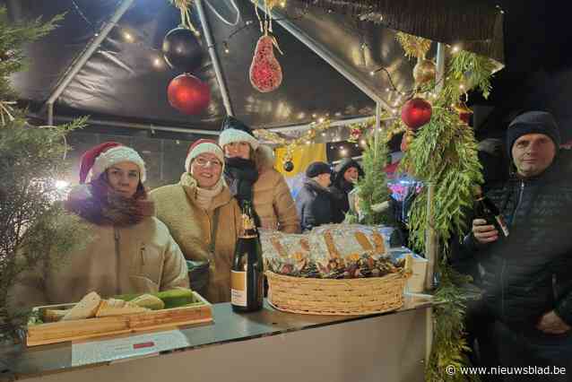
### wondering how long the bottle of champagne at 247,266 is
0.39 m.

### Give an estimate of the overall length of the wicker basket at 338,294.
0.46 m.

### In this picture, how far from the camera is the bottle of champagne at 247,266?
1.38 m.

### Is the woman wearing santa hat at 111,237's width bigger than 0.3 m?
Yes.

